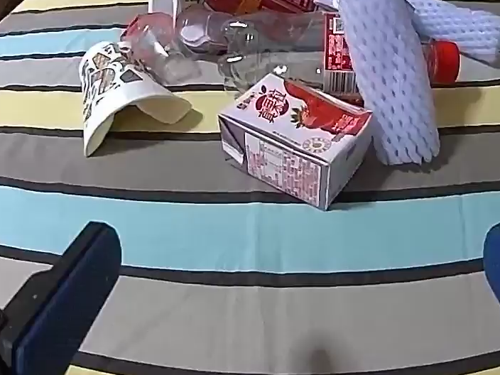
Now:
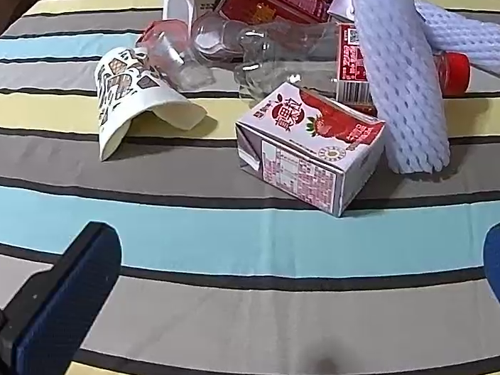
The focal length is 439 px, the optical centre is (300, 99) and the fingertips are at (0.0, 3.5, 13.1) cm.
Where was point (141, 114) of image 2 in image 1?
[124, 109]
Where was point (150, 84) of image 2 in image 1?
[133, 78]
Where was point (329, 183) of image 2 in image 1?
[315, 175]
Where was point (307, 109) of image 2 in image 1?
[292, 100]
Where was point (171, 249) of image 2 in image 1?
[157, 245]
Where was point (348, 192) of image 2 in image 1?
[334, 185]
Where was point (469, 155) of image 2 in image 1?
[460, 145]
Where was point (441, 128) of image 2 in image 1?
[430, 118]
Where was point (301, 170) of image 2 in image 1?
[286, 163]
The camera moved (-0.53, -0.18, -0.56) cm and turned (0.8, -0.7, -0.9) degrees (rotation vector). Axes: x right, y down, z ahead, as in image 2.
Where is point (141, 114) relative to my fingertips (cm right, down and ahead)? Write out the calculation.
Match in image 1: (124, 109)
Lens distortion: large, but it mostly cancels out here
Corrected for the turn = (124, 109) rotated by (-0.8, 0.7, 0.9) degrees = (130, 112)
Disparity in x = 130 - 141 = -11 px
Pixels from centre = 130 - 300 = -170 px
Depth = (focal length * move right - pixels from centre * move ahead) / disparity = (439 * (-0.53) - (-170) * (-0.56)) / (-11) = (-232.67 - 95.2) / (-11) = -327.87 / (-11) = 29.8 cm
Right of the camera: about -11.3 cm
Down from the camera: about 1.1 cm
From the fingertips = (right, down, depth) - fingertips = (-11.3, 1.1, 29.8) - (0.0, 3.5, 13.1) = (-11.3, -2.4, 16.7) cm
If I closed now, would that point be between the fingertips? no
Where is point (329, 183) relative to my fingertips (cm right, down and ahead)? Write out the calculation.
Match in image 1: (315, 175)
Lens distortion: small
Corrected for the turn = (315, 175) rotated by (-0.8, 0.7, 0.9) degrees = (319, 182)
Disparity in x = 319 - 329 = -10 px
Pixels from centre = 319 - 300 = 19 px
Depth = (focal length * move right - pixels from centre * move ahead) / disparity = (439 * (-0.53) - 19 * (-0.56)) / (-10) = (-232.67 - (-10.64)) / (-10) = -222.03 / (-10) = 22.2 cm
Right of the camera = (x - centre x) * depth / focal length = (329 - 300) * 22.2 / 439 = 1.5 cm
Down from the camera = (y - centre y) * depth / focal length = (183 - 99) * 22.2 / 439 = 4.2 cm
From the fingertips = (right, down, depth) - fingertips = (1.5, 4.2, 22.2) - (0.0, 3.5, 13.1) = (1.5, 0.7, 9.1) cm
If I closed now, would that point be between the fingertips? no
